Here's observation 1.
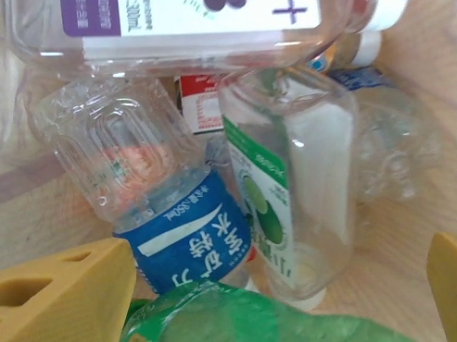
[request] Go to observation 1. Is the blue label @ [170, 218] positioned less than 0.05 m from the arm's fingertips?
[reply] No.
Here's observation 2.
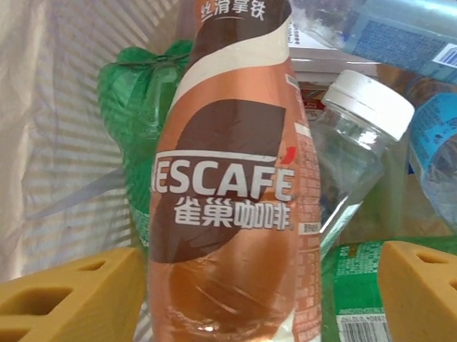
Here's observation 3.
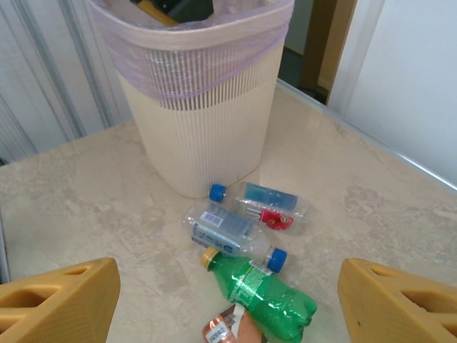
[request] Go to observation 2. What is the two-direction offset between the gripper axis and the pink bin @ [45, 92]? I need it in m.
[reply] Left by 0.072 m and up by 0.029 m.
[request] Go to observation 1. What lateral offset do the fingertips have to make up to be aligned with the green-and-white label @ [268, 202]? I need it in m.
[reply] Left by 0.004 m.
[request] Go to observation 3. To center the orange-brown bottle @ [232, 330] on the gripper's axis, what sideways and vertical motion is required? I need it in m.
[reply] Right by 0.005 m and down by 0.224 m.
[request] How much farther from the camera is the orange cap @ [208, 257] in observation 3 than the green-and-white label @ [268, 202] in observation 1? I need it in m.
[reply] 0.212 m.
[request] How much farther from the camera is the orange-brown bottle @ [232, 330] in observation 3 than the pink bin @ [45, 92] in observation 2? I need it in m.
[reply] 0.185 m.
